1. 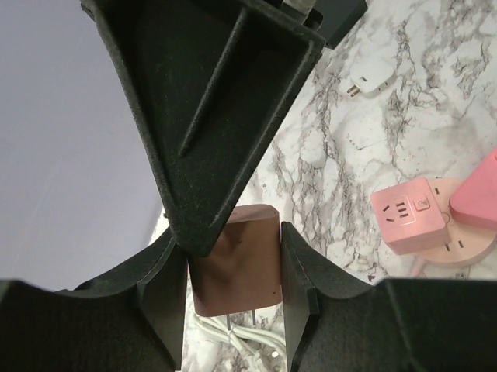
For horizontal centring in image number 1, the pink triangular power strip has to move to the left.
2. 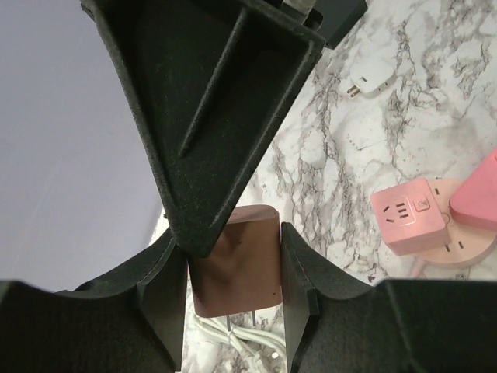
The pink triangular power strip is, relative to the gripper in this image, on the right.
